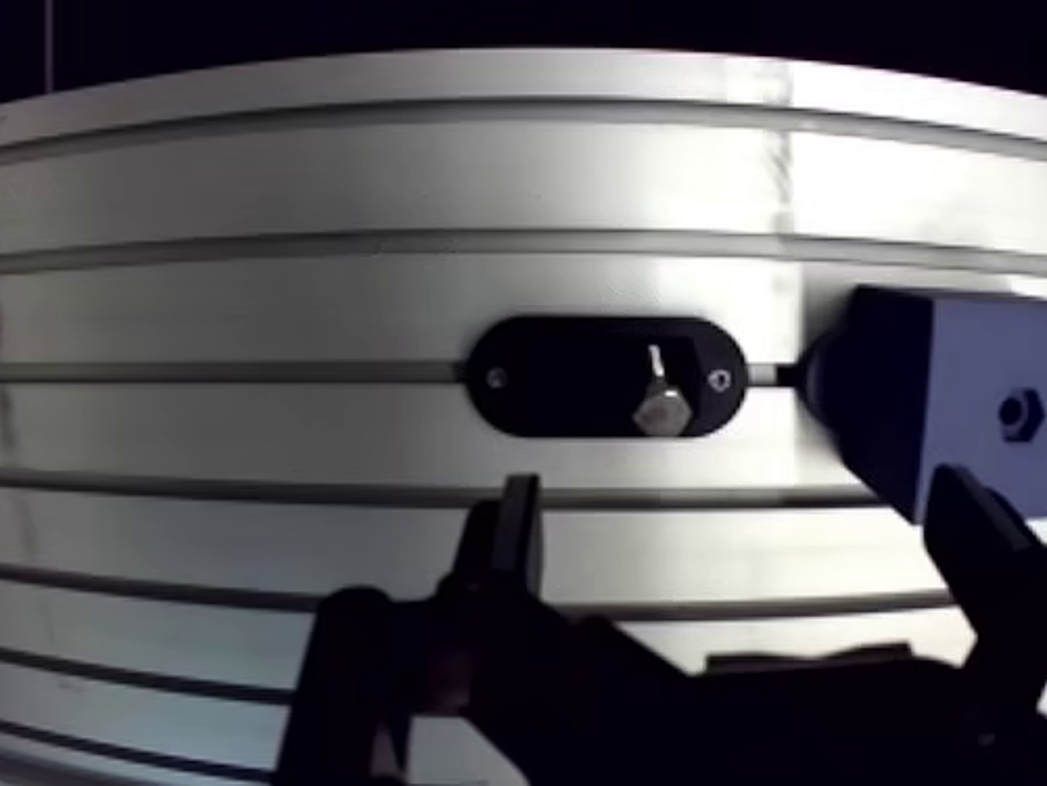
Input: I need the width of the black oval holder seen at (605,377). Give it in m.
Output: Something like 0.044 meters.
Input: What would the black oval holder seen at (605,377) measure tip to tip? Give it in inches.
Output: Approximately 4.2 inches.
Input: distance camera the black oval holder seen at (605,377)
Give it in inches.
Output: Around 11.4 inches.
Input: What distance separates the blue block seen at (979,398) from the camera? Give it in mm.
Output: 239 millimeters.
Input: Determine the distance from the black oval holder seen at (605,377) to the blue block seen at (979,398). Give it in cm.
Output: About 13.1 centimeters.
